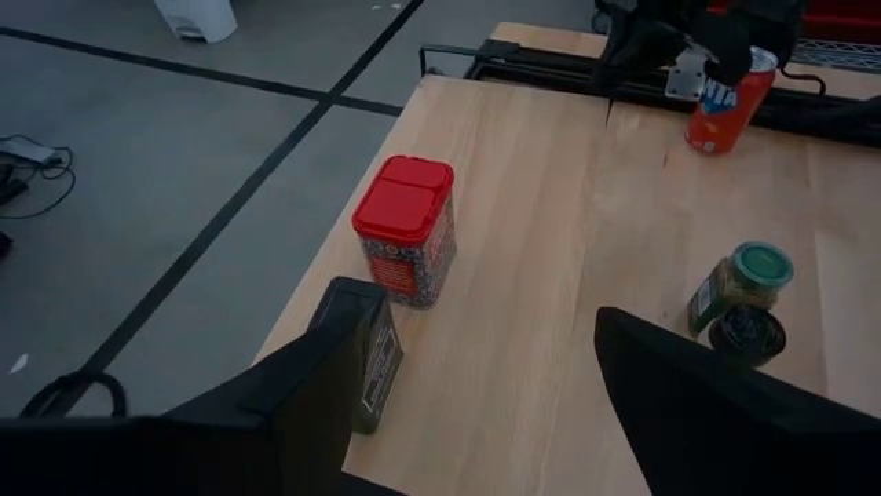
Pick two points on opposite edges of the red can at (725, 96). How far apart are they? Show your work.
True span ~ 6.7 cm
Endpoints: (706, 84), (753, 113)
Span in pixels = sqrt((753 - 706)**2 + (113 - 84)**2) = 55 px
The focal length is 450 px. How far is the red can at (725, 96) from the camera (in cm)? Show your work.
Depth = focal length * true span / span in pixels = 450 * 6.7 / 55 = 54.8 cm
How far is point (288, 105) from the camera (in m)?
2.124
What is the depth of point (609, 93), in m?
0.687
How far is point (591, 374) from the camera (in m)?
0.436
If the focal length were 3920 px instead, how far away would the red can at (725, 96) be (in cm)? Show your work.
Depth = focal length * true span / span in pixels = 3920 * 6.7 / 55 = 477.5 cm
